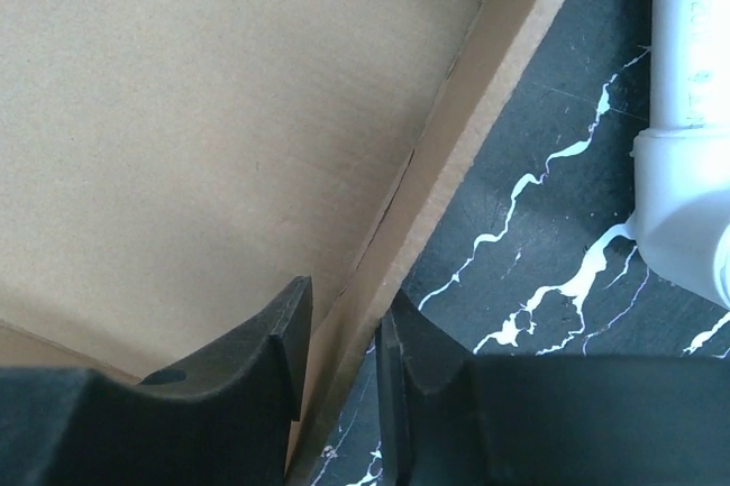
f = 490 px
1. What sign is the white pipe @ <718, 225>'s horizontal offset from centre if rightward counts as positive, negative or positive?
positive
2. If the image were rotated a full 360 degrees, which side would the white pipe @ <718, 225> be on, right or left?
right
